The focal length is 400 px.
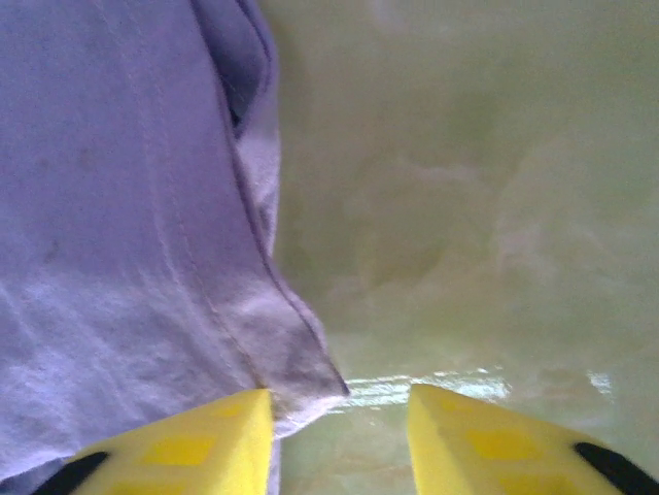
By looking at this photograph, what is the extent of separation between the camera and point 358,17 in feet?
0.310

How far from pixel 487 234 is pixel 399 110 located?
0.038 m

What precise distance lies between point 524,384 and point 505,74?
7.9 centimetres

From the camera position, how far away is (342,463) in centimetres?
12.8

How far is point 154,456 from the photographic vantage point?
0.066 meters

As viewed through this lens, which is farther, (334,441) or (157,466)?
(334,441)

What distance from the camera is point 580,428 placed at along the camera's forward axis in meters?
0.108

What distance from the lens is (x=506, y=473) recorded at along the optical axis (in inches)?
2.26

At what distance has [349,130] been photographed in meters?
0.102

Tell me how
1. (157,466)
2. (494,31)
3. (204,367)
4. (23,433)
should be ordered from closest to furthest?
1. (157,466)
2. (494,31)
3. (204,367)
4. (23,433)

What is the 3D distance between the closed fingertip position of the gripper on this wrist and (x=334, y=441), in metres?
0.042

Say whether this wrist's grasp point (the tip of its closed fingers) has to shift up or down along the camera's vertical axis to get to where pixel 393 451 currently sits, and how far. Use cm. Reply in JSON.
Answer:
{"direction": "down", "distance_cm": 2.6}

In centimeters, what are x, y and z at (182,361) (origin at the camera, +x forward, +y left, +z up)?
(11.1, 4.1, -3.1)

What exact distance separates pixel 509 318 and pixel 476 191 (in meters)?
0.035

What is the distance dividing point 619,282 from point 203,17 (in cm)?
11.7

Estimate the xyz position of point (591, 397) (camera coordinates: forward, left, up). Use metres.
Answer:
(0.105, -0.069, -0.039)

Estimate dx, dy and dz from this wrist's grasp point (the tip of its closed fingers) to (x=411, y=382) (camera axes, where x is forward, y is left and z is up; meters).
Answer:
(0.023, -0.021, -0.002)

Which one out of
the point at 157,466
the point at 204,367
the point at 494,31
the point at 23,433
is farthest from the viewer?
the point at 23,433

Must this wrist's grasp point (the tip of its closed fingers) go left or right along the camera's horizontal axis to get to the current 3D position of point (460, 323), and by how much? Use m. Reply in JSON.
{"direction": "right", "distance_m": 0.033}

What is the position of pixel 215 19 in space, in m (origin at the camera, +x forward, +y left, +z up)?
(0.091, 0.027, 0.052)

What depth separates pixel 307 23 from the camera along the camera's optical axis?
3.83 inches

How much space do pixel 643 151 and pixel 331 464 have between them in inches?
4.81

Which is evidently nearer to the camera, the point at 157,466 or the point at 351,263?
the point at 157,466

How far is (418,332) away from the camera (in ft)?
0.365

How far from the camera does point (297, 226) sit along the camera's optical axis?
0.111 metres

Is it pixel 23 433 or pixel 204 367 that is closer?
pixel 204 367
